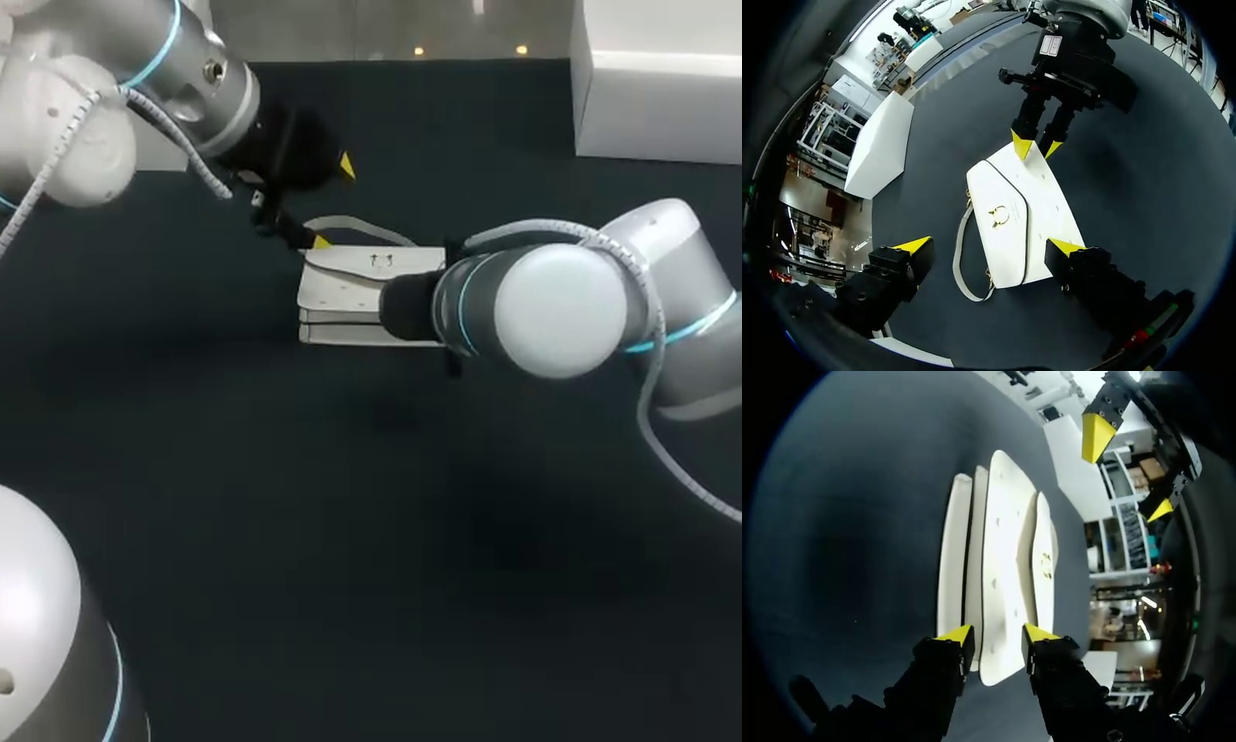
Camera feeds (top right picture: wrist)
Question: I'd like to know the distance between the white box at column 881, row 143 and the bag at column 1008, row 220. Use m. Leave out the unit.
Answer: 0.481

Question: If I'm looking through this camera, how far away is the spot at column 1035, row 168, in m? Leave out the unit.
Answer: 0.221

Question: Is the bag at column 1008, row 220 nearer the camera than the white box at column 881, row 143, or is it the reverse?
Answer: bag

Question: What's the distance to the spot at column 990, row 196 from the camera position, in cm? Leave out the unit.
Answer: 24.2

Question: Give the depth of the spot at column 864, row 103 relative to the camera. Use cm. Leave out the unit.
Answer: 319.4

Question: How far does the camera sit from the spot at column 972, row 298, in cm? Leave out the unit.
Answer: 25.3

